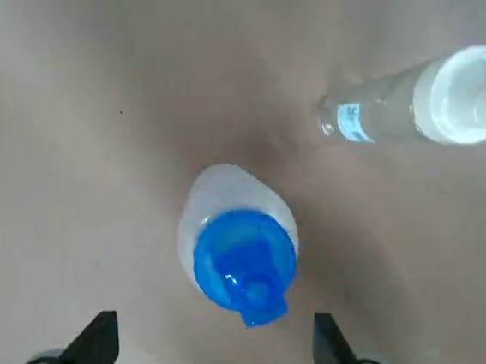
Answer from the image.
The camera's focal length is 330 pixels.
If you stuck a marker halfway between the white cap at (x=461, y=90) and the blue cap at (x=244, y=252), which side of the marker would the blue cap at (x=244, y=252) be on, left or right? left
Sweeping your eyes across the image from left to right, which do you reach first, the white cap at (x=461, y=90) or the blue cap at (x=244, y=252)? the blue cap
